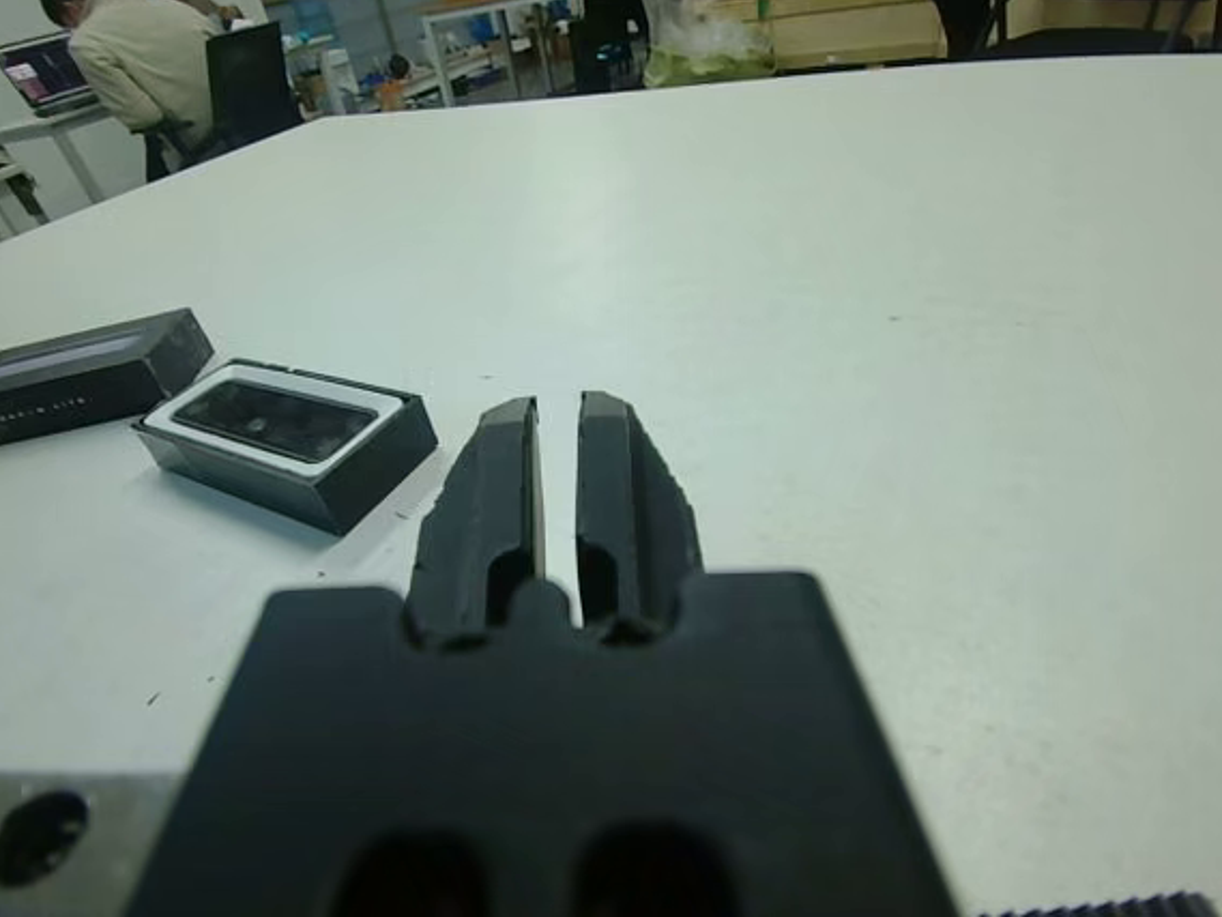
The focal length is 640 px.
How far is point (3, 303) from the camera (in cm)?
48.2
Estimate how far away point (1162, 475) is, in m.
0.155
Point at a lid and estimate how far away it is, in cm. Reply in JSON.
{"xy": [67, 376], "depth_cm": 27.5}
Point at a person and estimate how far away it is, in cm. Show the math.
Pixel: (140, 48)
Edge pixels: (86, 83), (200, 13)
Size in the image = sqrt((200 - 86)^2 + (83 - 13)^2) = 134 px
Physical size ≈ 40.4 cm
Distance = focal length * physical size / size in the image = 640 * 40.4 / 134 = 193.0 cm
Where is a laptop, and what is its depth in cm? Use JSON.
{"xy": [39, 74], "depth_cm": 238.6}
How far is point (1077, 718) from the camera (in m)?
0.116
